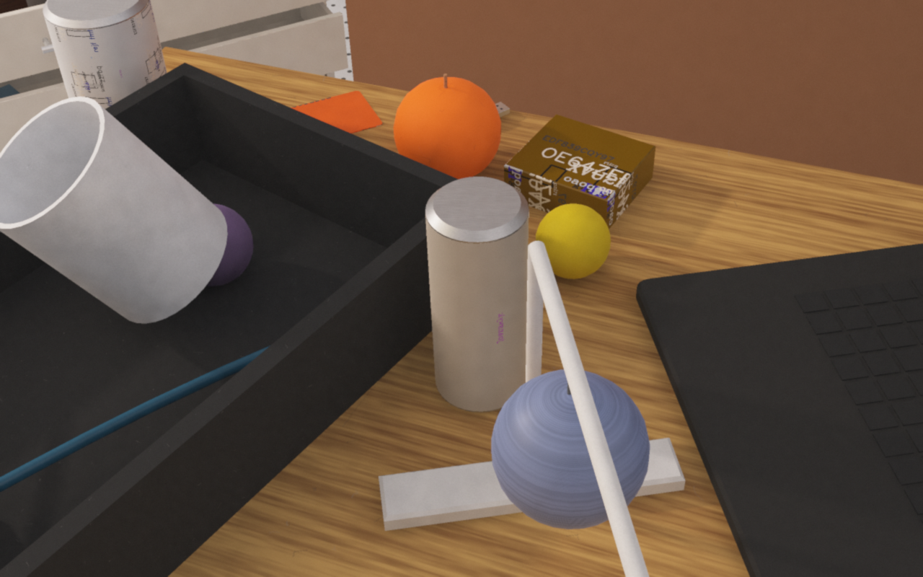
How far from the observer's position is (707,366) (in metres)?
0.66

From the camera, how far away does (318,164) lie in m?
0.76

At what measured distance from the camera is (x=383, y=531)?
59.6 centimetres

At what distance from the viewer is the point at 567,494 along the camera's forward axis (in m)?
0.45

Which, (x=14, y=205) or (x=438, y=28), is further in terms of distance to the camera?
(x=438, y=28)

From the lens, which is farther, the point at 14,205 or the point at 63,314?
the point at 63,314

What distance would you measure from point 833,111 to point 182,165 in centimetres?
69.7

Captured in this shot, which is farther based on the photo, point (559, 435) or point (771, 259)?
point (771, 259)

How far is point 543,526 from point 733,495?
0.10 metres

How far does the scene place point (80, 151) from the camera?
67.1 centimetres

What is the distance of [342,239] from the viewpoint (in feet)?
2.53

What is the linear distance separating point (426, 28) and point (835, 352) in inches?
30.06

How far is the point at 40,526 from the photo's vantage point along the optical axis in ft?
1.97

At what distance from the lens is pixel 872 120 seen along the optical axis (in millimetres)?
1179

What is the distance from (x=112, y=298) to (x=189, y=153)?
0.667ft

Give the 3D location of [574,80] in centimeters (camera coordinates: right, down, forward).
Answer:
(12.6, -23.3, 127.7)

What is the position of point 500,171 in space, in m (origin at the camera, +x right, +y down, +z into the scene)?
(0.028, -0.085, 0.828)
